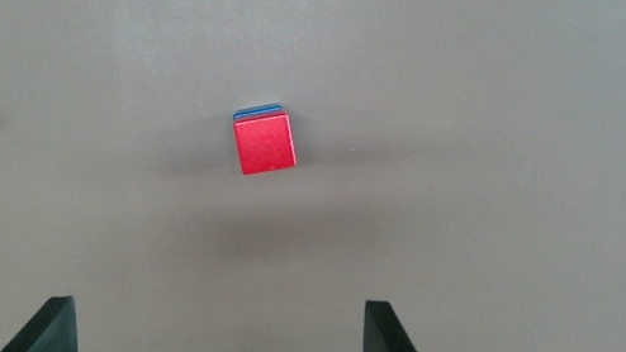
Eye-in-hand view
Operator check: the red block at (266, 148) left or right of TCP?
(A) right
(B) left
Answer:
A
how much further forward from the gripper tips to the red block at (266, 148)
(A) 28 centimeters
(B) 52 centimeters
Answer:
A
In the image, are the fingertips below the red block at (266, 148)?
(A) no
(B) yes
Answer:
B
